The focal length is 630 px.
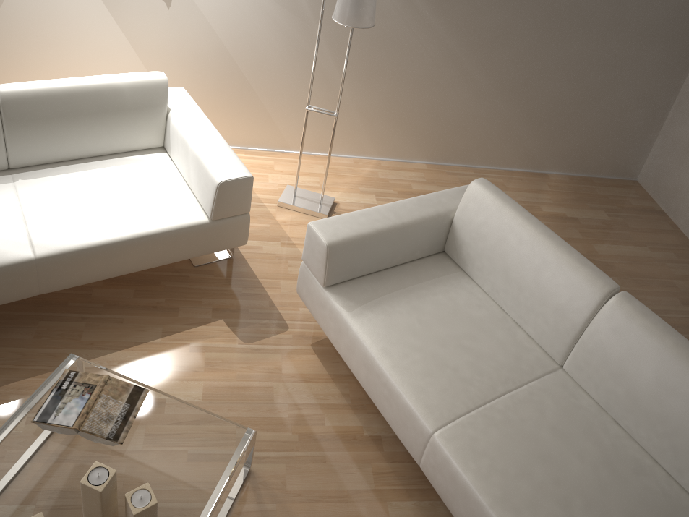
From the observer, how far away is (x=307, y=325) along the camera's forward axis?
2887 millimetres

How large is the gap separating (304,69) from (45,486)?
2.50 metres

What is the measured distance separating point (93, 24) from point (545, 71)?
2.66 metres

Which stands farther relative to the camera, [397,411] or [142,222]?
[142,222]

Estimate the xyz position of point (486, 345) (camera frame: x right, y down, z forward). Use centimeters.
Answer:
(52, 31, 241)

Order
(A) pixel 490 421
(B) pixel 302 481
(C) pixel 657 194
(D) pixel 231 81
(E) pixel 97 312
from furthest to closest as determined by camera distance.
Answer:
(C) pixel 657 194
(D) pixel 231 81
(E) pixel 97 312
(B) pixel 302 481
(A) pixel 490 421

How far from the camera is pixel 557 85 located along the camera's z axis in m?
3.86

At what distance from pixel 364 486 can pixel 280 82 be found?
2266 millimetres

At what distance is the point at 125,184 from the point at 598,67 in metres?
2.88

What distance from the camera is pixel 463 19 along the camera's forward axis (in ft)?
11.5

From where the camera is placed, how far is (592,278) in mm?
2278

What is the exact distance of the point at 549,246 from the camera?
239 centimetres

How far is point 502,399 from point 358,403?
62 cm

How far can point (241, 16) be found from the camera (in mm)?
3344

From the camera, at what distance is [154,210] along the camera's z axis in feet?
8.82

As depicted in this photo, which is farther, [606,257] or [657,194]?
[657,194]

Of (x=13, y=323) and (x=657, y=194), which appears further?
(x=657, y=194)

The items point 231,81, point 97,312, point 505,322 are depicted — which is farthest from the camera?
point 231,81

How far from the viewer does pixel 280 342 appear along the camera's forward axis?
2789mm

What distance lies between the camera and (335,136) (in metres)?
3.93

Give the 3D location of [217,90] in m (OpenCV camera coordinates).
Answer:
(-0.75, -0.99, 3.62)

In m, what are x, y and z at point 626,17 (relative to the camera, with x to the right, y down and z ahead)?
(1.68, -1.42, 3.61)

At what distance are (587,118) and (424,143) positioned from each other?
3.53 feet
